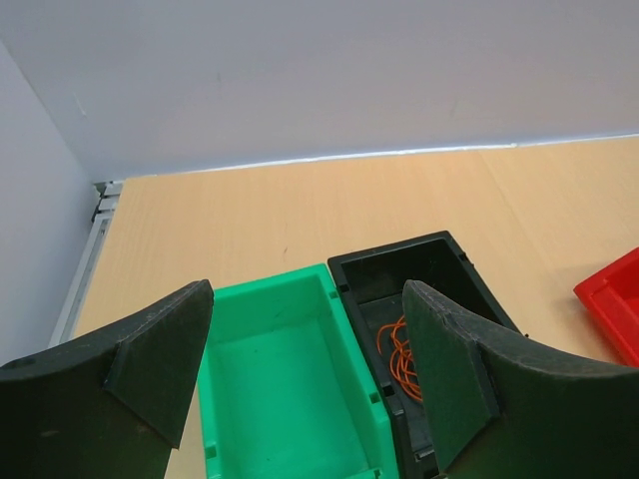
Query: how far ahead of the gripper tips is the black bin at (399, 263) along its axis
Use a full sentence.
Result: Projected onto the approach axis, the distance from the fingertips to the black bin at (399, 263) comes to 5.2 inches.
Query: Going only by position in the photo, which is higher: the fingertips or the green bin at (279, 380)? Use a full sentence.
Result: In the photo, the fingertips appear higher than the green bin at (279, 380).
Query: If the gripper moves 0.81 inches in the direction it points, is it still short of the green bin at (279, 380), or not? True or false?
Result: True
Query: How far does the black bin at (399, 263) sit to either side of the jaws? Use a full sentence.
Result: The horizontal offset in the image from the tool tip to the black bin at (399, 263) is 3.1 inches right.
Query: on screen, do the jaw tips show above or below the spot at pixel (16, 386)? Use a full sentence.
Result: The jaw tips appear above the spot at pixel (16, 386) in the photo.
